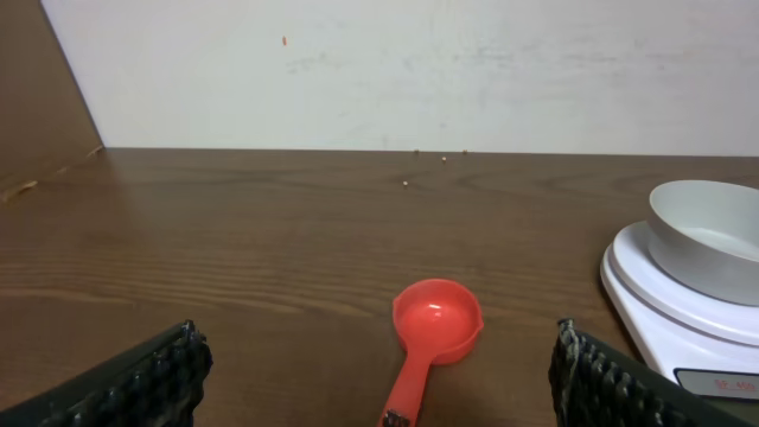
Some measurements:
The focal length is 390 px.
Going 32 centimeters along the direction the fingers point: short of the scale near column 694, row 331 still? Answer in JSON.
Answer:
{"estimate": false}
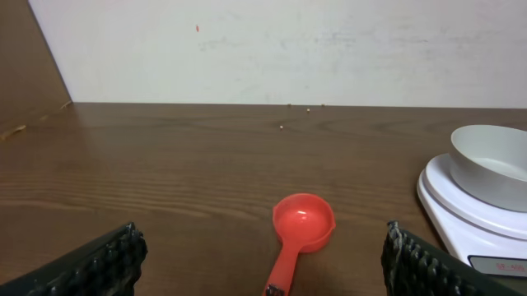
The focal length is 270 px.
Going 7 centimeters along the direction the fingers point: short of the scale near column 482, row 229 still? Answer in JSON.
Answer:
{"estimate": true}
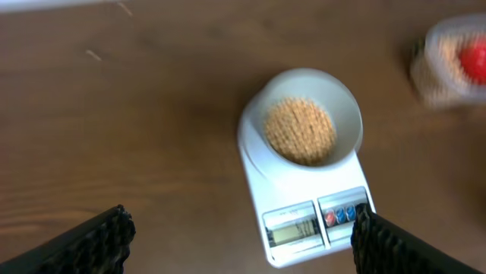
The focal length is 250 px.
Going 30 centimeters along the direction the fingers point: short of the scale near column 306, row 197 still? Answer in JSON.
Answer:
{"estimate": false}
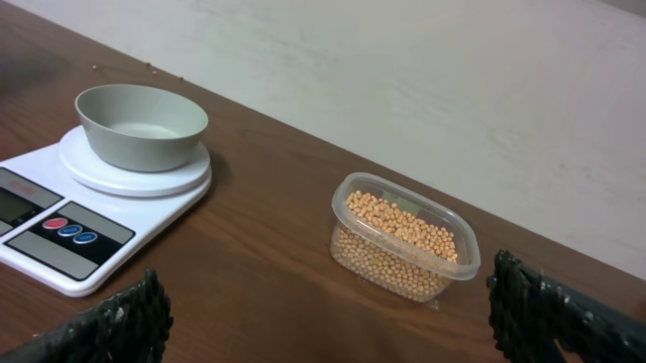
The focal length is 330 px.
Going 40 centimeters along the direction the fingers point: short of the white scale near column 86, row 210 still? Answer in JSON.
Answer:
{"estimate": false}
